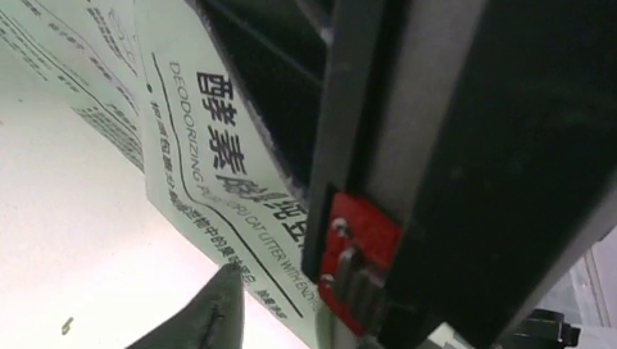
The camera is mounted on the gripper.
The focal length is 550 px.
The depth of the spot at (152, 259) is 13.1 inches.
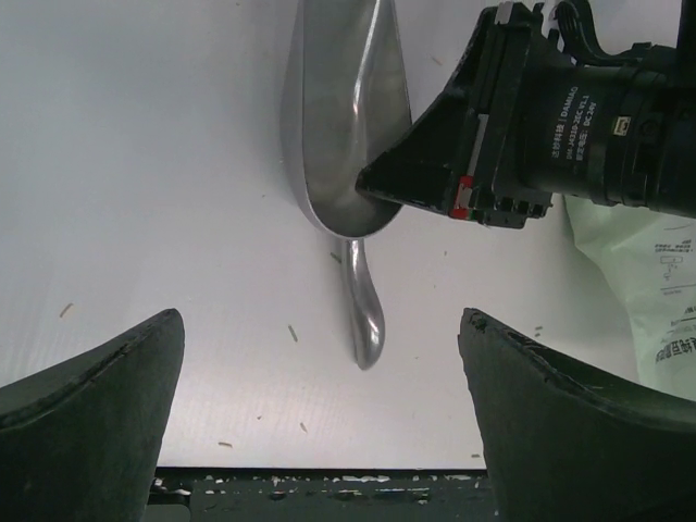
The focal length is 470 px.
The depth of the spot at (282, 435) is 11.5 inches.
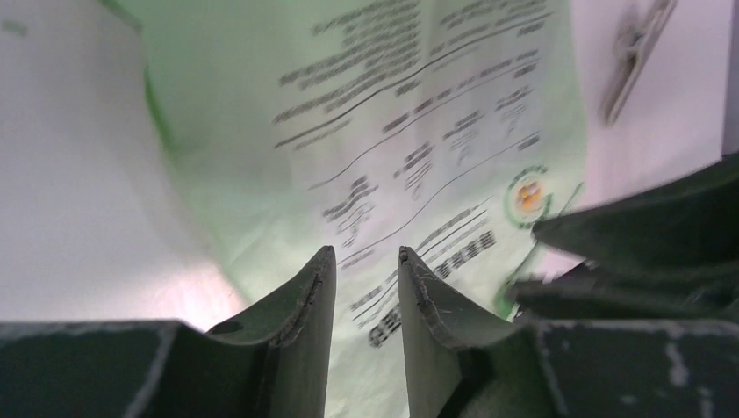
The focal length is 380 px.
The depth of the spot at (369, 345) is 9.2 inches.
